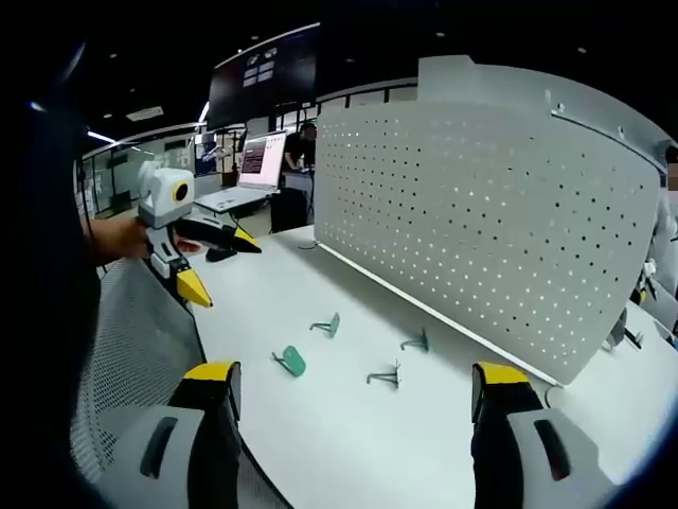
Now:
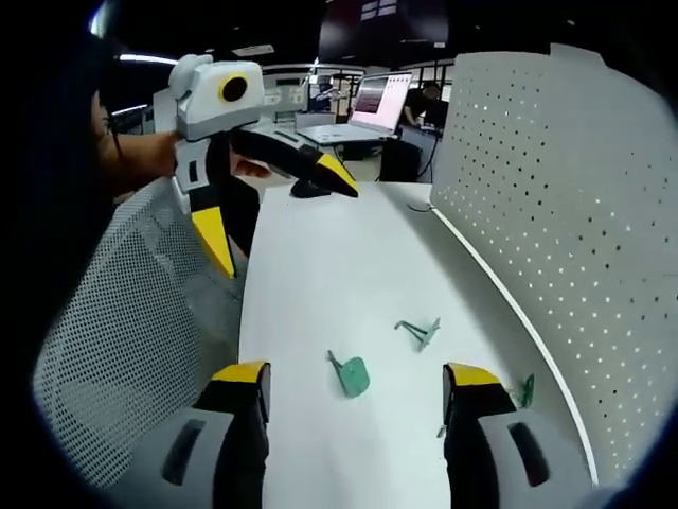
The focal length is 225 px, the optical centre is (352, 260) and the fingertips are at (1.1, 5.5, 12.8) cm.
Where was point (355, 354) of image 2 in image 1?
[287, 345]
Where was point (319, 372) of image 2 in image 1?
[270, 368]
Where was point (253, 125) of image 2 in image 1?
[189, 215]
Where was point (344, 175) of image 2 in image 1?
[250, 239]
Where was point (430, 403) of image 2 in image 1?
[352, 366]
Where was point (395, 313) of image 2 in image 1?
[307, 319]
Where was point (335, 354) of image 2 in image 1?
[276, 354]
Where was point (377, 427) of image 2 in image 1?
[322, 391]
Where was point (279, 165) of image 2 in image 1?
[208, 239]
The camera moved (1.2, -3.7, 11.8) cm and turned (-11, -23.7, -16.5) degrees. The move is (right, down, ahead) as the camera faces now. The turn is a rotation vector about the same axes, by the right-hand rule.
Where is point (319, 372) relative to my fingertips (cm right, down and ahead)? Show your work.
Same point in image 1: (270, 368)
Lens distortion: noticeable, but triangulation still works here
Corrected for the turn = (270, 368) rotated by (11, 23.7, 16.5) degrees = (350, 302)
Disparity in y = 302 − 372 = -70 px
Pixels from centre = 302 − 260 = 42 px
Depth = (focal length × move down − pixels from centre × move ahead) / disparity = (225 × (-3.7) − 42 × 11.8) / (-70) = (-832.5 − 495.6) / (-70) = -1328.1 / (-70) = 19.0 cm
Right of the camera ≈ -3.1 cm
Down from the camera ≈ 10.5 cm
From the fingertips = (right, down, depth) − fingertips = (-3.1, 10.5, 19.0) − (1.1, 5.5, 12.8) = (-4.2, 5.0, 6.2) cm
Is that point where the fingertips would close? no
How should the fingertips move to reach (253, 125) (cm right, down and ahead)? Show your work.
Same point in image 1: (189, 215)
Lens distortion: too large to triangulate
Estimated depth ≈ 17.6 cm
Right of the camera ≈ -9.7 cm
Down from the camera ≈ -13.2 cm
From the fingertips = (right, down, depth) − fingertips = (-9.7, -13.2, 17.6) − (1.1, 5.5, 12.8) = (-10.8, -18.7, 4.8) cm
Is that point where the fingertips would close? no
